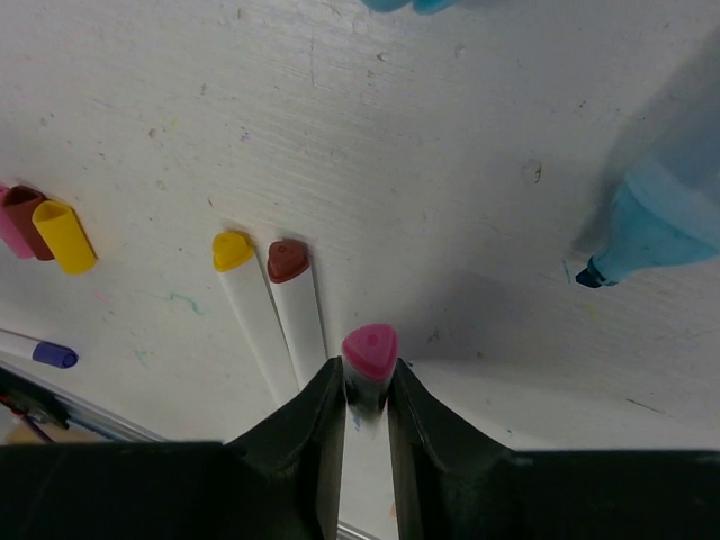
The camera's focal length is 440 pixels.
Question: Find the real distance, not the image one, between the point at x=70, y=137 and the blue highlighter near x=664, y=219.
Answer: 160mm

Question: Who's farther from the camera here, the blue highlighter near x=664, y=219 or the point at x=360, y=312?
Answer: the point at x=360, y=312

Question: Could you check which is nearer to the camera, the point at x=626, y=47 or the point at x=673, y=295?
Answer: the point at x=626, y=47

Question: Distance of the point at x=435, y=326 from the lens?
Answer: 136mm

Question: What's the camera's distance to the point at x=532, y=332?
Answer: 122mm

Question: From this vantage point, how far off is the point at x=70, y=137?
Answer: 137mm

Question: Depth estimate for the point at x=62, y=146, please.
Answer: 141mm

